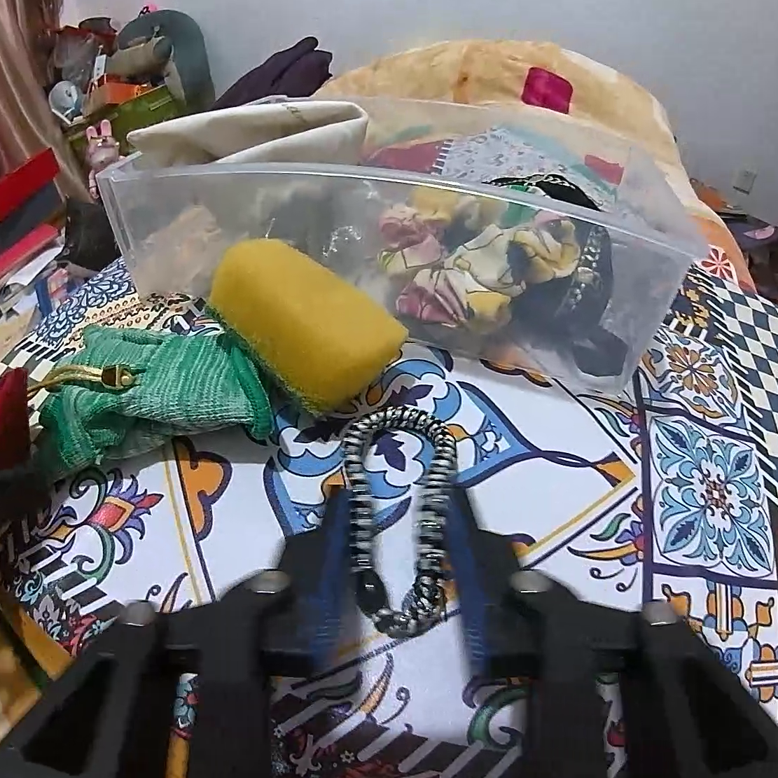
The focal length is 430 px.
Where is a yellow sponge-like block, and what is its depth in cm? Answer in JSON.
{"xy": [325, 340], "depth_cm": 12.9}
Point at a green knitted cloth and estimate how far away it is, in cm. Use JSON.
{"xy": [197, 384], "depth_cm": 13.3}
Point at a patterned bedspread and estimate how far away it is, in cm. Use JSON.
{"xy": [730, 489], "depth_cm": 12.9}
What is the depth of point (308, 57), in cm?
76.4
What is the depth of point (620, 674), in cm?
6.3
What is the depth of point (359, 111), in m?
0.183
